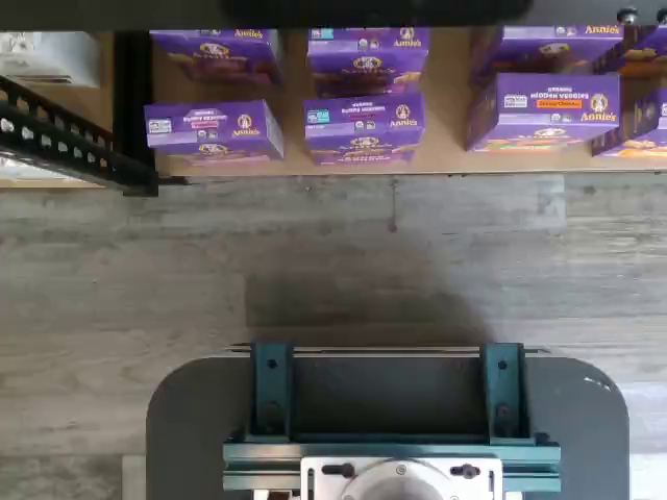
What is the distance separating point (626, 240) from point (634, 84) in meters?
0.250

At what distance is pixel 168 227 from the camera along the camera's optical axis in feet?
3.318

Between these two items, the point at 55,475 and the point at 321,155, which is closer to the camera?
the point at 321,155

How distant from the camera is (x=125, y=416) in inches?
39.96

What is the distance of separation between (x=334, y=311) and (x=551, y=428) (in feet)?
1.400

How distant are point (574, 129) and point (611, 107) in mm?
46

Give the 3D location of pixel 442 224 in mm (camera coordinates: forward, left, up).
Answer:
(998, -159, 59)

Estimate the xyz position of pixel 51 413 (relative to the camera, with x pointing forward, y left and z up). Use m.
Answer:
(1.019, 0.468, -0.244)

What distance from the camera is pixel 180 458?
0.670m

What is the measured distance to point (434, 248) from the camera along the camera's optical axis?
39.33 inches

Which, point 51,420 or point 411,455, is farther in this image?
point 51,420

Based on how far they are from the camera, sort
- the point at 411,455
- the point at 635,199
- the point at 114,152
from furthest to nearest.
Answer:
the point at 635,199 > the point at 114,152 > the point at 411,455

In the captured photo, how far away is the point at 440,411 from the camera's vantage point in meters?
0.674

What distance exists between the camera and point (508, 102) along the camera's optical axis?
71.9 centimetres

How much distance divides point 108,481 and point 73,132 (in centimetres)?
58.7

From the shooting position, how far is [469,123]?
89.6 cm

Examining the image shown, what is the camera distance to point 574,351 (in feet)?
3.262

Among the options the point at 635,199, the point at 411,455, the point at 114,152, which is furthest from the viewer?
the point at 635,199

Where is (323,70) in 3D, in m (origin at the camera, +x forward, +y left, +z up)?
(0.783, 0.023, 0.237)

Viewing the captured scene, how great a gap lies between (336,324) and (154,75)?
0.465 metres

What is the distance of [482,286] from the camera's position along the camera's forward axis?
0.997m

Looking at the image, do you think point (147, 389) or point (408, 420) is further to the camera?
point (147, 389)

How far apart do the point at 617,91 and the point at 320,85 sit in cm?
36.6
